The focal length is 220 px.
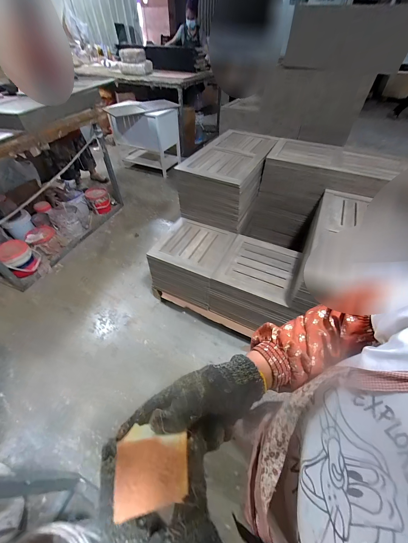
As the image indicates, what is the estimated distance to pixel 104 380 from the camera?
1117 millimetres

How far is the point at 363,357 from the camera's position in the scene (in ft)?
0.714

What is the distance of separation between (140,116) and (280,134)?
1.300m

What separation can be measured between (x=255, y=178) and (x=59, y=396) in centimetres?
157.6

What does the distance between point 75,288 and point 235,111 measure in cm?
185.2

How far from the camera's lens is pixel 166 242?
1.207m

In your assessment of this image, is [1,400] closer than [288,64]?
Yes

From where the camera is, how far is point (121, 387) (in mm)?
1117

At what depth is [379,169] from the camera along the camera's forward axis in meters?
1.199

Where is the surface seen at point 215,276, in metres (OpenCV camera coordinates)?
(0.056, 0.025, 1.059)

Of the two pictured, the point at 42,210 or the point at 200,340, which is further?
the point at 42,210

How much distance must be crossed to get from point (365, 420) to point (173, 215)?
2074mm

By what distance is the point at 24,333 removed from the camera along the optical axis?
4.028 ft

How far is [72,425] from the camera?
3.322 feet

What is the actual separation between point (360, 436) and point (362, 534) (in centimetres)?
5.6

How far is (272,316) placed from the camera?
1.029 m

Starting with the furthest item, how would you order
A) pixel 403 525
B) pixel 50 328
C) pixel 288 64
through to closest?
pixel 288 64
pixel 50 328
pixel 403 525

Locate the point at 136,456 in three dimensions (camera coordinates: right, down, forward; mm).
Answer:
(-54, 149, 175)

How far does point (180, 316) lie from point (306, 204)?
1.069 meters

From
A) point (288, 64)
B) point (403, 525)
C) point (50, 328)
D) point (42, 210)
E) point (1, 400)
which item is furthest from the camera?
point (42, 210)

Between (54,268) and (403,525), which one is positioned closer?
(403,525)

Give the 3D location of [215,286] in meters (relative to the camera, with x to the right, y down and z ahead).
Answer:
(0.056, 0.073, 1.090)

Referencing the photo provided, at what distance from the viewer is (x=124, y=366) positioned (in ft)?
3.809
